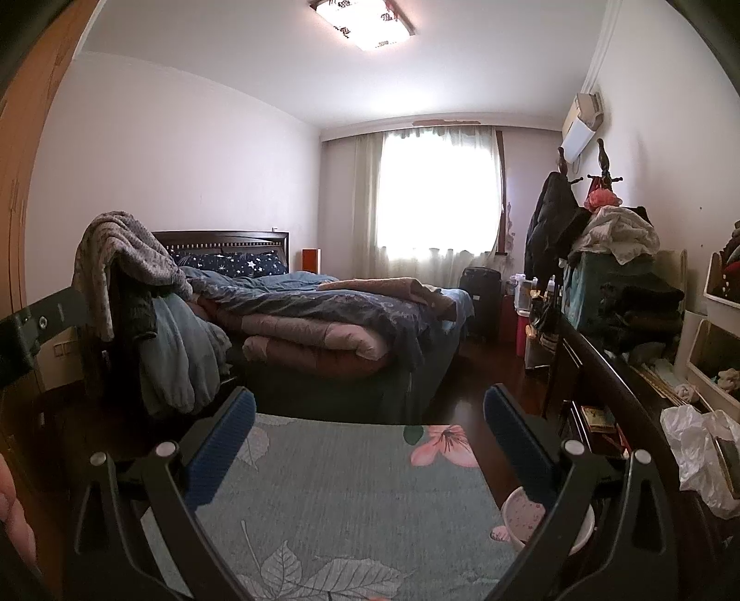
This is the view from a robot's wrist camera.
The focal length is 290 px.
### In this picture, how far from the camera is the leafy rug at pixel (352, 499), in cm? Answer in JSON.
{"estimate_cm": 40}

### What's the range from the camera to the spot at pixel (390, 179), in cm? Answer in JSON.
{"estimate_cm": 332}

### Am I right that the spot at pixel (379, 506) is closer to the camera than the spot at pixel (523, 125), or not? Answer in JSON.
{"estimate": true}

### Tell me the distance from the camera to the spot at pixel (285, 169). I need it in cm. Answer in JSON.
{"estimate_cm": 310}

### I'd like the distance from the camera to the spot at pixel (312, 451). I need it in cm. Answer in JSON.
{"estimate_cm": 52}

